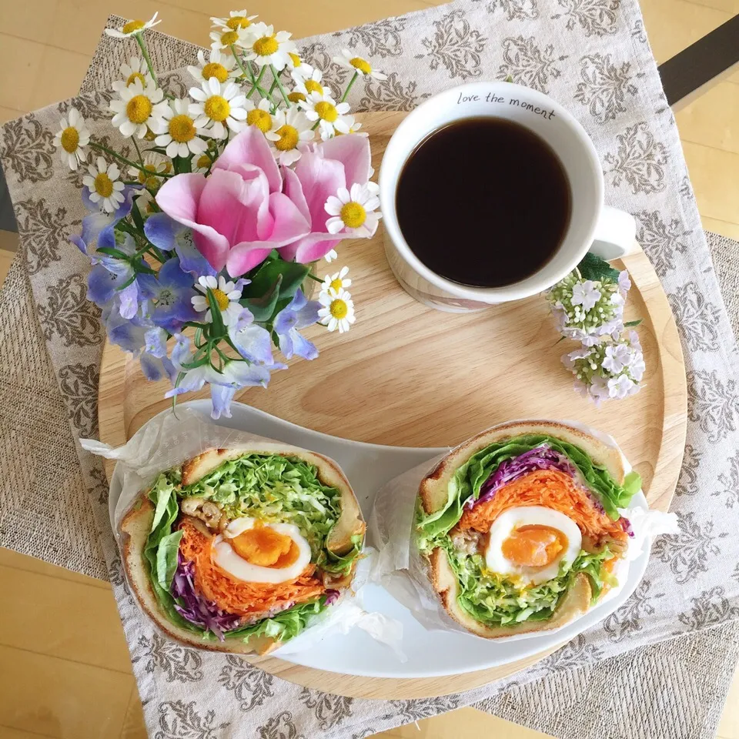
- Can I get the width of the round wooden tray? Round it. Don't use digits.
- Twenty-nine centimetres.
- is the white ceramic mug over 6 centimetres wide
- Yes.
- For a 30 centimetres opening, is the bouquet of flowers at (221, 207) narrow enough?
- Yes.
- For this image, determine the depth of the white ceramic mug. Round it. Don't use digits.
- Forty-six centimetres.
